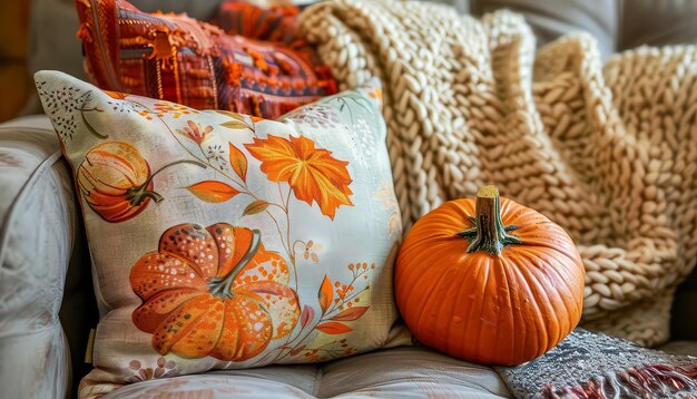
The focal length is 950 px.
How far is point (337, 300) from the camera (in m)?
1.177
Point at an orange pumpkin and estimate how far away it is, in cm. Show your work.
Position in the image: (489, 280)
Edge pixels: (398, 262), (582, 300)
Apparent span = sqrt((582 - 398)^2 + (300 - 262)^2) = 188 px
Real span: about 23.0 cm
Depth = focal length * real span / apparent span = 950 * 23.0 / 188 = 116.2 cm
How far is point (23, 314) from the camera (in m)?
1.021
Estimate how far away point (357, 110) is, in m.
1.277
